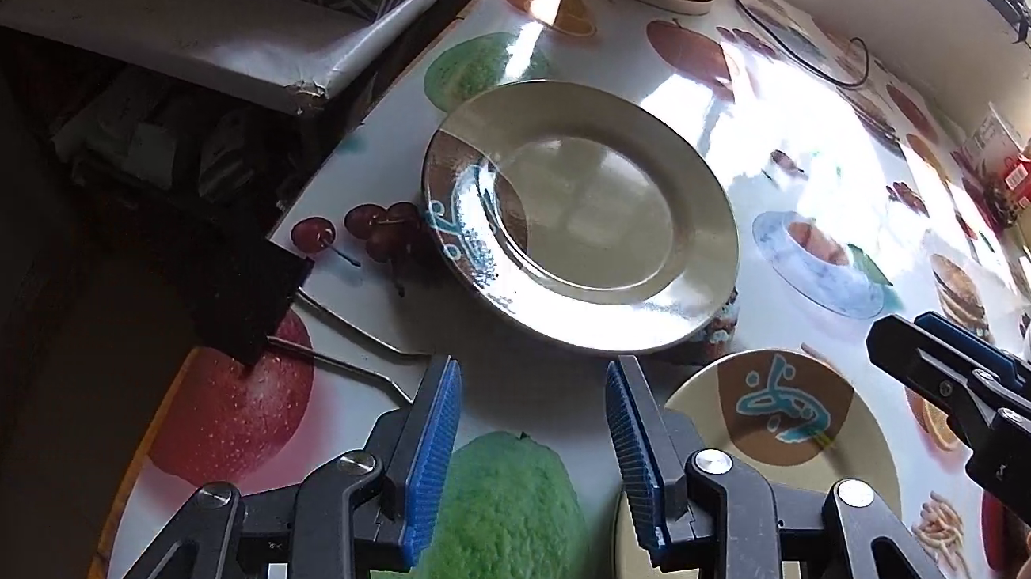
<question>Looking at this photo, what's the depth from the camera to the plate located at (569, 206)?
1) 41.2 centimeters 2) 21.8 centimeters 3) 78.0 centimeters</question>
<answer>2)</answer>
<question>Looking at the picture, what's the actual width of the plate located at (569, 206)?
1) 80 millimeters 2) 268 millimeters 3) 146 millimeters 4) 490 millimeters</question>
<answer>3)</answer>
